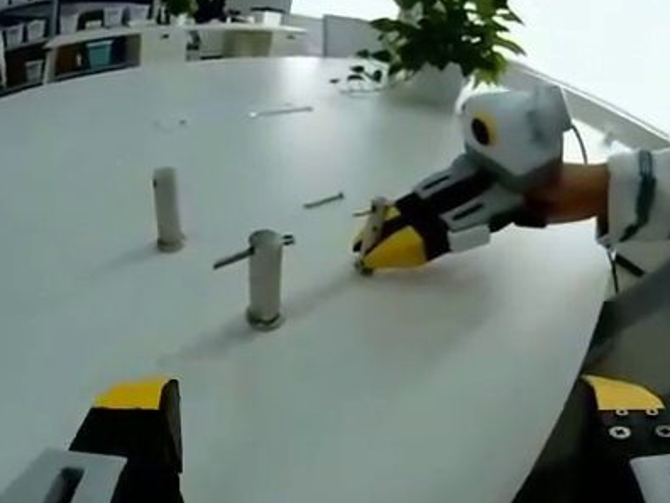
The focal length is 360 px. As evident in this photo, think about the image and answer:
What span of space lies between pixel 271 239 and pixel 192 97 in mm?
566

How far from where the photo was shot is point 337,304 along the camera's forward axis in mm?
256

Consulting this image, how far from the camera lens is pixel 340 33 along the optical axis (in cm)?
152.0

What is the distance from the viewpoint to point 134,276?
0.241 meters

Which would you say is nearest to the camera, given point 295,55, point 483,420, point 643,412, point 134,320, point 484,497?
point 643,412

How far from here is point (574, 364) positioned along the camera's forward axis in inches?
8.95

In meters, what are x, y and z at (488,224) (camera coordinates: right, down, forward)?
(0.116, -0.020, 0.253)

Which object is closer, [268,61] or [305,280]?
[305,280]

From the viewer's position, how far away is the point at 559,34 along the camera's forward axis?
5.645ft

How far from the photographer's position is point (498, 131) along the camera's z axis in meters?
0.227

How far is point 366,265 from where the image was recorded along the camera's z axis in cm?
27.7

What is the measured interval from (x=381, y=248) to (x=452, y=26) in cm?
78.3

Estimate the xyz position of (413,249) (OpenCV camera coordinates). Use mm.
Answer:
(59, -1, 265)

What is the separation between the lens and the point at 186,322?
0.720 ft

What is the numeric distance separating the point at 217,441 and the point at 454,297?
8.16 inches

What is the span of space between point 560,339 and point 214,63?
1.072 m

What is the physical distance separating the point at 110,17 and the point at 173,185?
5.329 m

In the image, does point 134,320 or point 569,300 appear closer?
point 134,320

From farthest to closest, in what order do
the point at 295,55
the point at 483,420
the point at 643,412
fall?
1. the point at 295,55
2. the point at 483,420
3. the point at 643,412

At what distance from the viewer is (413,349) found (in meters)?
0.231

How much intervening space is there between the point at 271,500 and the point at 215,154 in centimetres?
38.7

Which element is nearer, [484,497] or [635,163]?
[484,497]

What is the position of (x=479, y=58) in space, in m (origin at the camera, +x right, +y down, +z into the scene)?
(0.352, -0.477, 0.740)
